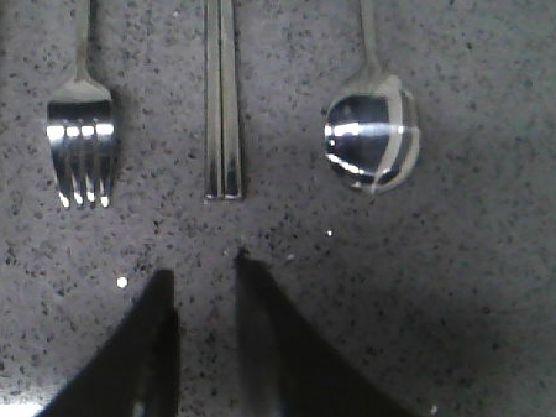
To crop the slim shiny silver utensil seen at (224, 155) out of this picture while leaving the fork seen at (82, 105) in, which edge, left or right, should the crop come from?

right

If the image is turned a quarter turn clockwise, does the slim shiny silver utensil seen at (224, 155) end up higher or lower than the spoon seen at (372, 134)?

higher

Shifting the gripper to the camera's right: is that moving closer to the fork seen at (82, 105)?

no

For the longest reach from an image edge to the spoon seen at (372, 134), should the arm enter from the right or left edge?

left

